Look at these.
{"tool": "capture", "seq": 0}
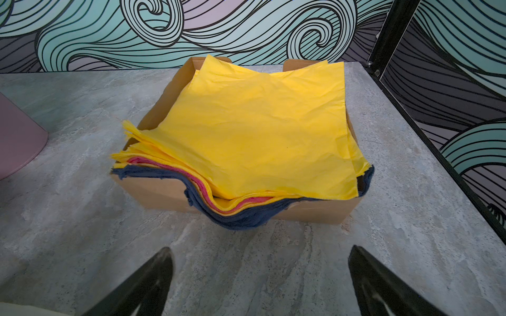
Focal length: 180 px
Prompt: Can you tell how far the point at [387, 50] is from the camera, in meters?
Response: 0.384

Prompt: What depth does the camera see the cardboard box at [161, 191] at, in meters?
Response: 0.153

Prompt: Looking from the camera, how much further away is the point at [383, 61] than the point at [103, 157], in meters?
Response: 0.166

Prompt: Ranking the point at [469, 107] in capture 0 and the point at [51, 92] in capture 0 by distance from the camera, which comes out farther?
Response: point at [51, 92] in capture 0

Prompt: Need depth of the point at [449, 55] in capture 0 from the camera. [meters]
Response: 0.276

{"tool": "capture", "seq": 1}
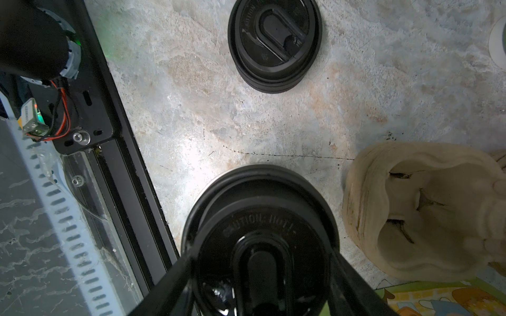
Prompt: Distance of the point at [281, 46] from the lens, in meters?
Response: 0.158

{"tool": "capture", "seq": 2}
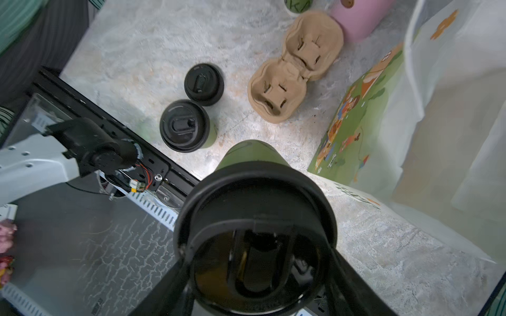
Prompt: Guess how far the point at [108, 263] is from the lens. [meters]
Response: 0.428

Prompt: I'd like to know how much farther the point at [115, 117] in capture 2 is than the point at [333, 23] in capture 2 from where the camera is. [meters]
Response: 0.096

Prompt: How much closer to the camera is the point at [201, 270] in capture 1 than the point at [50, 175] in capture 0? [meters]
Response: 0.133

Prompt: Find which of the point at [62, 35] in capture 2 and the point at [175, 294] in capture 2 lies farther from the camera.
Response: point at [62, 35] in capture 2

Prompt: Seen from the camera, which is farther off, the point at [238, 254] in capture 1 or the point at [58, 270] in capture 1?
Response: point at [58, 270] in capture 1

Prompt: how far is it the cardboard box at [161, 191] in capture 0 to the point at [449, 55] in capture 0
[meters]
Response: 0.435

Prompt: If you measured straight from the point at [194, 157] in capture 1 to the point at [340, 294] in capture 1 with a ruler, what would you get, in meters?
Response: 0.181

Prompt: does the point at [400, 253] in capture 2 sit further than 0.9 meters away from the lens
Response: no

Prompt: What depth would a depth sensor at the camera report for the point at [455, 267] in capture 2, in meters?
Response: 0.393

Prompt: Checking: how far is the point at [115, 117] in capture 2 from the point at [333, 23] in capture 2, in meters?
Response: 0.525

